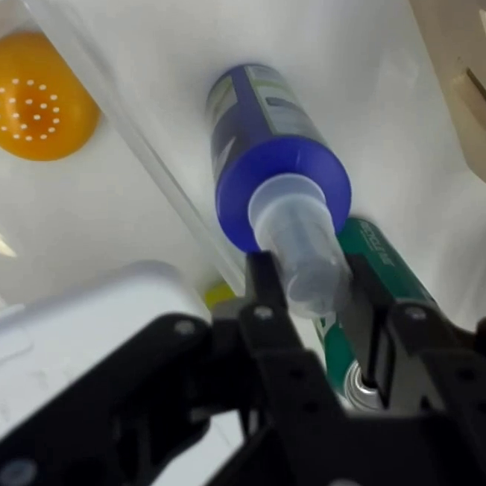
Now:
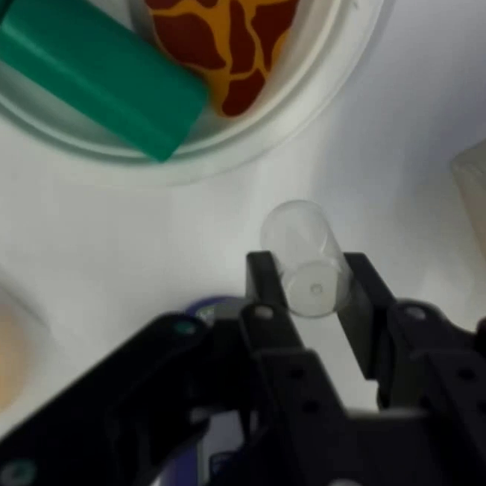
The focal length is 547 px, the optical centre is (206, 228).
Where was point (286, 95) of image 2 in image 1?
out of view
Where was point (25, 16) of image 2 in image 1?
out of view
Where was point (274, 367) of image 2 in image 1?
on the gripper
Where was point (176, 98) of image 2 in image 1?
out of view
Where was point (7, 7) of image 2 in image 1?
out of view
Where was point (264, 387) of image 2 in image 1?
on the gripper
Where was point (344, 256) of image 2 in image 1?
on the gripper
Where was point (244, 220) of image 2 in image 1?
out of view
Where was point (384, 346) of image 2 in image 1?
on the gripper
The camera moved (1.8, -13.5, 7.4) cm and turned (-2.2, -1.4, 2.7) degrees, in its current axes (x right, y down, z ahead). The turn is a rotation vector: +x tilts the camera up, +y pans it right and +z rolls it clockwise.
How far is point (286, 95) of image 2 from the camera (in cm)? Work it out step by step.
Same point in image 1: out of view, so can't triangulate
Depth by eye ~ 18.2 cm
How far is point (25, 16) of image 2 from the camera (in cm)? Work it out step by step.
Same point in image 1: out of view, so can't triangulate
Depth by eye ~ 14.2 cm
